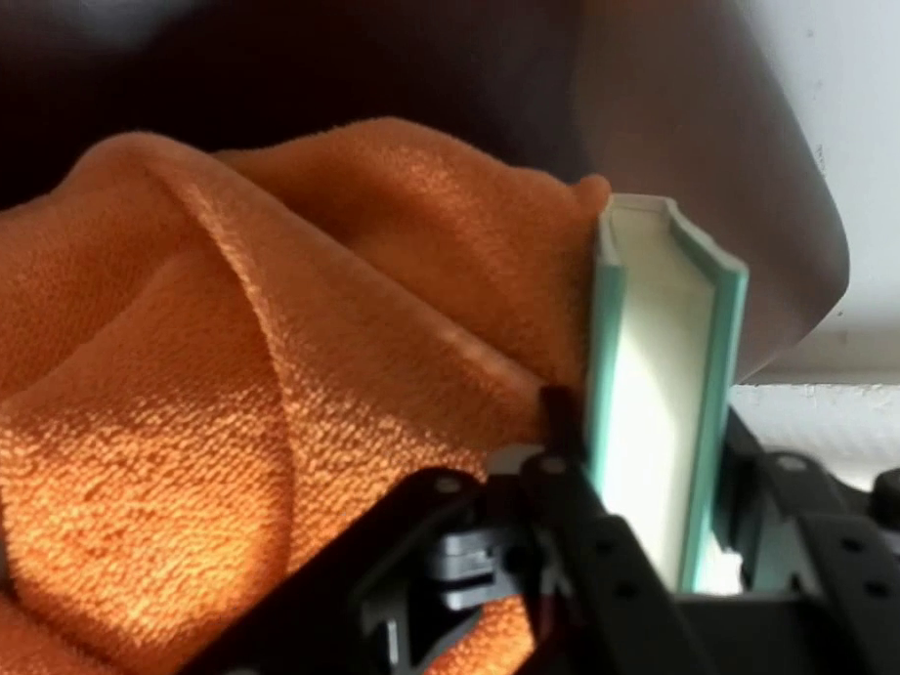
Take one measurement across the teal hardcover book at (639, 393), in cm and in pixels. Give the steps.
Real size ≈ 2.7 cm
Opposite edges: (587, 392), (729, 395)
Size in the image = √((729 − 587)² + (395 − 392)²) = 142 px
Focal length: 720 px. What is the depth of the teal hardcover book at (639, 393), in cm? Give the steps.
Distance from the camera = focal length × real size ÷ size in the image = 720 × 2.7 ÷ 142 = 13.7 cm
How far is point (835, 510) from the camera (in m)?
0.11
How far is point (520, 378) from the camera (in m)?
0.15
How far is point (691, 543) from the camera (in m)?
0.14
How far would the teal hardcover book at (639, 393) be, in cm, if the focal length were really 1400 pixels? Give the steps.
Distance from the camera = focal length × real size ÷ size in the image = 1400 × 2.7 ÷ 142 = 26.6 cm
